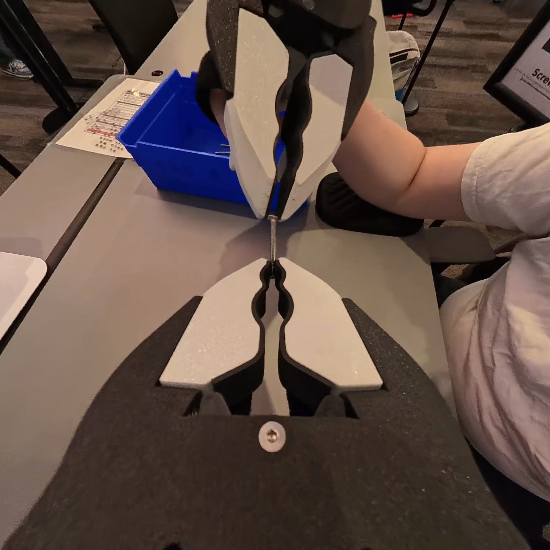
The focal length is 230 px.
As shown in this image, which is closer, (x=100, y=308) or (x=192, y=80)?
(x=100, y=308)

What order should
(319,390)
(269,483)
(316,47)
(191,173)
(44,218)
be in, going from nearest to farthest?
(269,483) → (319,390) → (316,47) → (191,173) → (44,218)

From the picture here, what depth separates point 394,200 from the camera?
35.0 centimetres

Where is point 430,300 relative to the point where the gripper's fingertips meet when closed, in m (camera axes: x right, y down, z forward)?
(0.229, 0.046, 0.196)

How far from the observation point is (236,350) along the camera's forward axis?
0.073m

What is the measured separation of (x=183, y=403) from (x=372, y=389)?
50mm

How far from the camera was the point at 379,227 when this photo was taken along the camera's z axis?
38.2 centimetres

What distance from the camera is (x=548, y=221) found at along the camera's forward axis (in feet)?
0.808

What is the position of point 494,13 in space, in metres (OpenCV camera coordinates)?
(2.416, -2.882, 2.539)

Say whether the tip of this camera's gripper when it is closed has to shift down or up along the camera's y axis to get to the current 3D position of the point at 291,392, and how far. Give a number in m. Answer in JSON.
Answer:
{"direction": "down", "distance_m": 0.046}

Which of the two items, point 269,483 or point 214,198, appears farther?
point 214,198

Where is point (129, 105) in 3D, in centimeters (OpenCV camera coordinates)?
(-34.4, -40.2, 54.6)

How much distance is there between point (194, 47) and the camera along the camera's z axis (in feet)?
2.448

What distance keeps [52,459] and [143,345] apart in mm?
320

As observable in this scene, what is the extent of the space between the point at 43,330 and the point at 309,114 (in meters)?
0.413

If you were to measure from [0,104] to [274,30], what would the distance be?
9.608 ft

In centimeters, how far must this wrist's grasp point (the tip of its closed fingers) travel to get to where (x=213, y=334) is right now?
7.5

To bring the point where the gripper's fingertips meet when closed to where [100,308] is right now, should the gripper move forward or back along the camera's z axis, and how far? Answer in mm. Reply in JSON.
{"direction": "forward", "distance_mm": 182}

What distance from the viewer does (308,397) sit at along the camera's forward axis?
0.233 feet

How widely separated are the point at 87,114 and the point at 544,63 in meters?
0.974

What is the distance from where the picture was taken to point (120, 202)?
0.414 meters

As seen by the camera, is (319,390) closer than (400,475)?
No

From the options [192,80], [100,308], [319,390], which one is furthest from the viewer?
[192,80]

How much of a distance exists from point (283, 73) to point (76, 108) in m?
0.995

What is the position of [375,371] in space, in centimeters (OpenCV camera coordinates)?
(2.9, 2.8, 6.8)

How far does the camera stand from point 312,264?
0.364m

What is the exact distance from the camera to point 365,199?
368 mm
